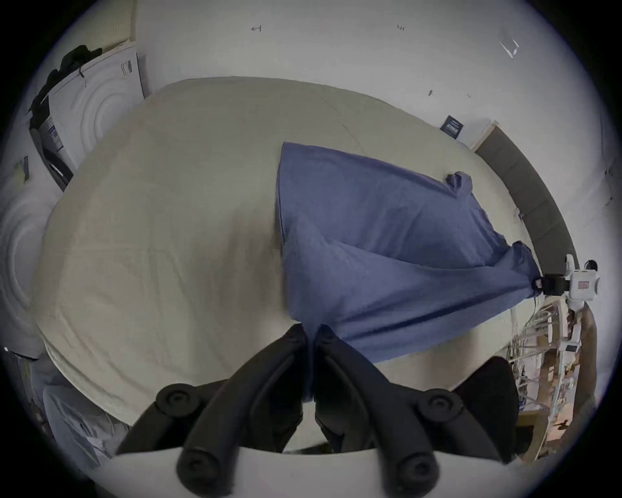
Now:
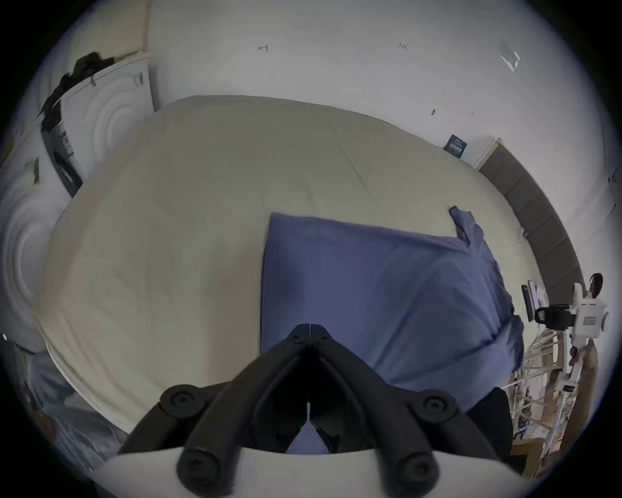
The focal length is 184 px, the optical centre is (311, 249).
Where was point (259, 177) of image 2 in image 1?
[264, 148]
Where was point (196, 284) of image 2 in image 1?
[207, 255]
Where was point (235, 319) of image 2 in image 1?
[252, 289]
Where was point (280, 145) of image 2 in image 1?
[282, 118]
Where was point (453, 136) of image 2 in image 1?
[450, 117]
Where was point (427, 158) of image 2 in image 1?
[425, 136]
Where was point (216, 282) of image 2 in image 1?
[228, 252]
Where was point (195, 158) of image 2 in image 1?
[195, 133]
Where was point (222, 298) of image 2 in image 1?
[237, 268]
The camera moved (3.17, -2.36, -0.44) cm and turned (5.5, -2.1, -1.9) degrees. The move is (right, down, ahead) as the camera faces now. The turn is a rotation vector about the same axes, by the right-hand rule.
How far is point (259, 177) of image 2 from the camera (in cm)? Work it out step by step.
In image 1: (264, 148)
Lens distortion: too large to triangulate
Estimated depth: about 33.3 cm
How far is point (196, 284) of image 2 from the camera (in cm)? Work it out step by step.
In image 1: (207, 255)
Lens distortion: too large to triangulate
Estimated depth: about 21.7 cm
